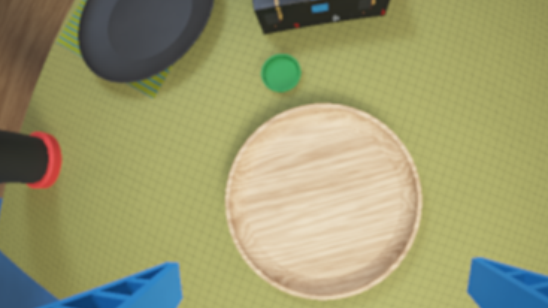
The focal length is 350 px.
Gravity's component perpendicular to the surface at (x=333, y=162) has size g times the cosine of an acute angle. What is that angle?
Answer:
0 degrees.
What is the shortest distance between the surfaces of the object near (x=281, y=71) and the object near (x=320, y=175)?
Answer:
3.2 centimetres.
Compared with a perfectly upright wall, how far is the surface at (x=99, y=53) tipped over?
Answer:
67 degrees.
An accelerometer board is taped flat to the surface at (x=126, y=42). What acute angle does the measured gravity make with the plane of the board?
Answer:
90 degrees.
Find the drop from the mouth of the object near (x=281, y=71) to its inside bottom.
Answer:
0.7 centimetres.
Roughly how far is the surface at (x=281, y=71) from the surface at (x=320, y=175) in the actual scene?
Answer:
14.3 centimetres.
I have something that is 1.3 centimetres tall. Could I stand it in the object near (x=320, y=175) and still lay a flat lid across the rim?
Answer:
Yes.
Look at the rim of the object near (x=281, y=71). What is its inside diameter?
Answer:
4.6 centimetres.
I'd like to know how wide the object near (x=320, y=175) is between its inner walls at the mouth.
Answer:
22.3 centimetres.
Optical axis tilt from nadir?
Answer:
10 degrees.
